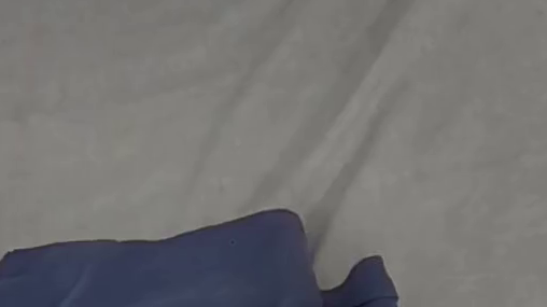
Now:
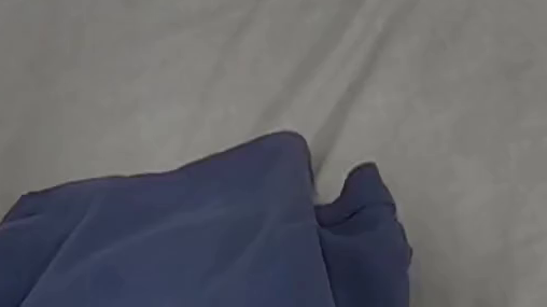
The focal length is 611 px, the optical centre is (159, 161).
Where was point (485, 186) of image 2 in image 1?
[473, 275]
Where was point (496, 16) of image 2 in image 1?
[487, 104]
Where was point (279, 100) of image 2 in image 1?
[275, 174]
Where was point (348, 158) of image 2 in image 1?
[347, 243]
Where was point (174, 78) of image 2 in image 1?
[168, 141]
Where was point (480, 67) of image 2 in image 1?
[471, 155]
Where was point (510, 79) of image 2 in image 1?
[499, 168]
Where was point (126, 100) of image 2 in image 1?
[117, 160]
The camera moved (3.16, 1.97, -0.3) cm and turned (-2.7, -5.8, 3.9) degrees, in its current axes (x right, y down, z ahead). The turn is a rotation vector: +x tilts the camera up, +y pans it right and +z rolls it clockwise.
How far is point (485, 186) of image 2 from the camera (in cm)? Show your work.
Same point in image 1: (473, 275)
Lens distortion: too large to triangulate
Estimated depth ~ 25.8 cm
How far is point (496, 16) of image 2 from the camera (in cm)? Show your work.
Same point in image 1: (487, 104)
Lens distortion: too large to triangulate
Estimated depth ~ 31.6 cm
